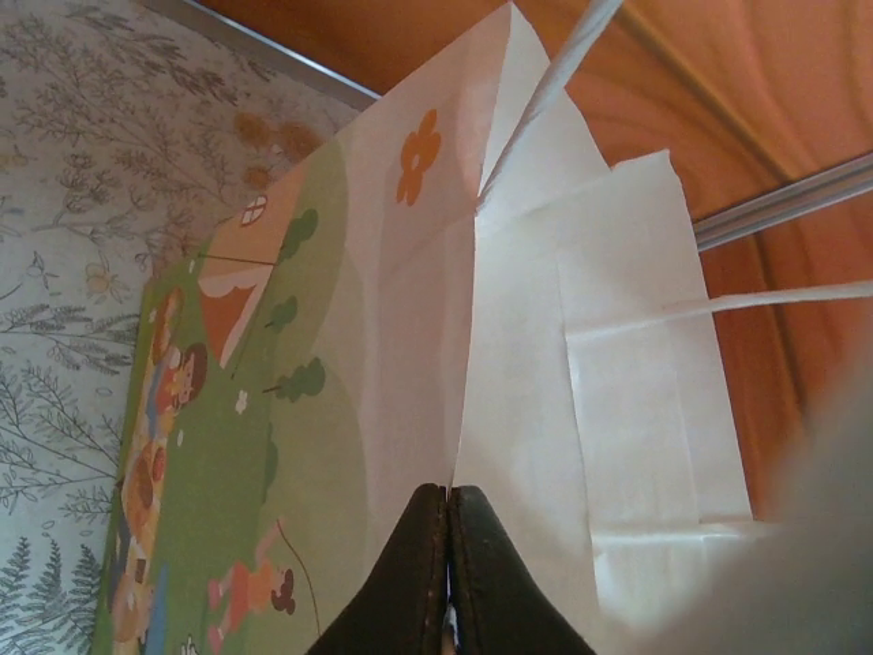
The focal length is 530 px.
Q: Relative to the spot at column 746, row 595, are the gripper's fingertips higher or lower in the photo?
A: Higher
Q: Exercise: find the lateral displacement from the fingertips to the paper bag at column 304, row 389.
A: Left 4.3 centimetres
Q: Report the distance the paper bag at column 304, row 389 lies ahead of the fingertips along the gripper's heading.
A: Roughly 6.6 centimetres
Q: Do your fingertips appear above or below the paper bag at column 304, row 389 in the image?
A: Below
